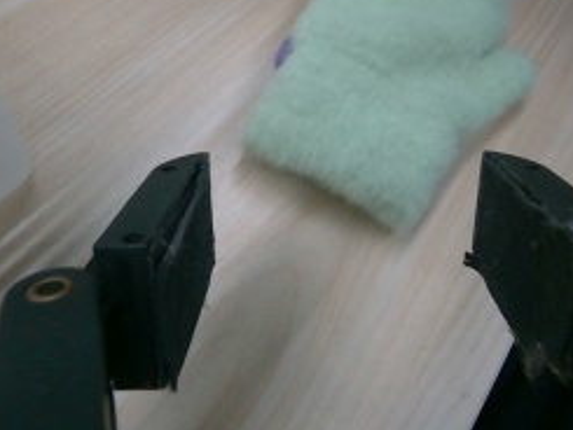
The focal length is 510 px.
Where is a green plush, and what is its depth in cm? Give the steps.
Position in the image: (401, 75)
Edges: (299, 17), (487, 123)
Span in pixels = √((487 − 299)² + (123 − 17)²) = 216 px
Physical span ≈ 7.5 cm
Depth = focal length × physical span / span in pixels = 510 × 7.5 / 216 = 17.7 cm
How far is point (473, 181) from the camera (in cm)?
17.0
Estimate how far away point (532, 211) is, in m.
0.081
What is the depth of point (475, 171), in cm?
17.3
